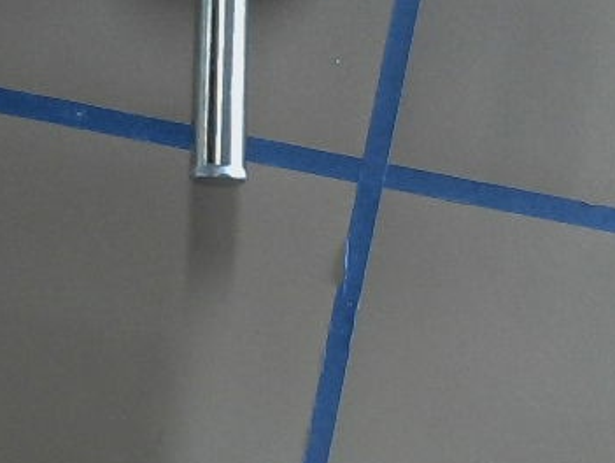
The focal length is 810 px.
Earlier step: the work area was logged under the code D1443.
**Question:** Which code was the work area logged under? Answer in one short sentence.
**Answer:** The work area was logged under D1443.

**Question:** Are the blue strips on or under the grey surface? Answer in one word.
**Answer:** On

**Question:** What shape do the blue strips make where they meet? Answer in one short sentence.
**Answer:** They form a cross.

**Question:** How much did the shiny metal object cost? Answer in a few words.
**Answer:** Can't tell from the photo.

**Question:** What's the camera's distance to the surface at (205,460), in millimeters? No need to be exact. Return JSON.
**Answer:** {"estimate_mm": 321}

